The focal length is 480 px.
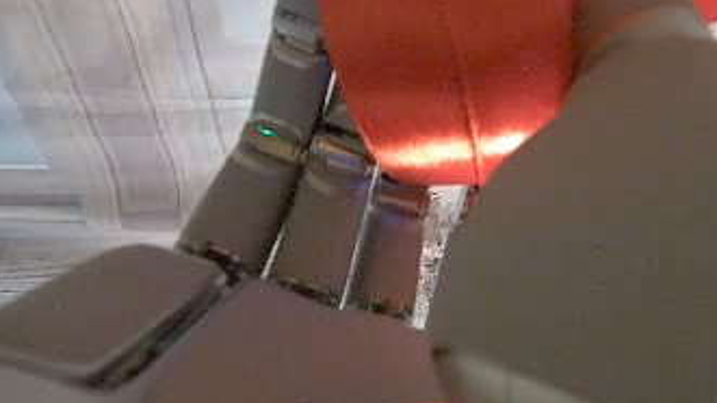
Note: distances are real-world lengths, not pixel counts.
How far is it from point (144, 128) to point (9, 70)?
0.103 metres

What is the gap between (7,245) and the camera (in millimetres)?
564

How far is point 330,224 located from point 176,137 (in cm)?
40.9

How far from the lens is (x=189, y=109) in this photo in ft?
1.498

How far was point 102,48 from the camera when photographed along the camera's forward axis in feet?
1.394

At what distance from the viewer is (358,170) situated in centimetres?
10.9

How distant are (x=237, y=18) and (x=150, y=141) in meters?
0.150

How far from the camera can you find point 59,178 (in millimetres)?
509

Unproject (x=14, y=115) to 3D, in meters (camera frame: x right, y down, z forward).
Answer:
(-0.296, -0.070, 0.469)

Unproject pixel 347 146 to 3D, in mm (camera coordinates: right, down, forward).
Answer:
(-2, -11, 108)

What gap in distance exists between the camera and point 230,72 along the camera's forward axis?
431mm

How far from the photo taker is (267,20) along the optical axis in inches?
15.77

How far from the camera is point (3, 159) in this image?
49.8 centimetres

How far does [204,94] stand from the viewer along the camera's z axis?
17.56 inches

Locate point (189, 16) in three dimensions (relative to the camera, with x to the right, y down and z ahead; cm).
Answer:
(-13.0, -13.6, 40.3)

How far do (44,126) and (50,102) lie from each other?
0.090 ft
